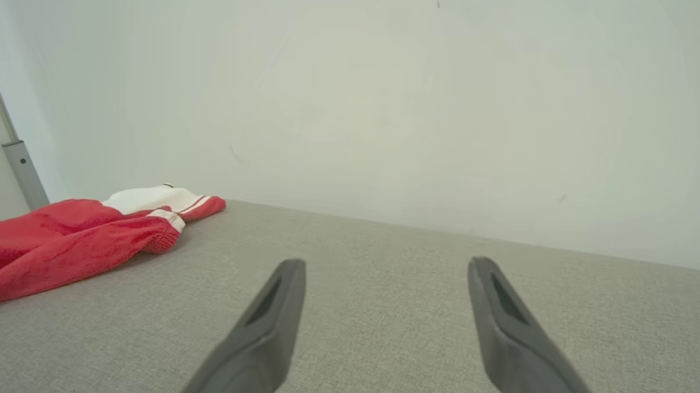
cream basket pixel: not in the image
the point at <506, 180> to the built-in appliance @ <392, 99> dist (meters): no built-in appliance visible
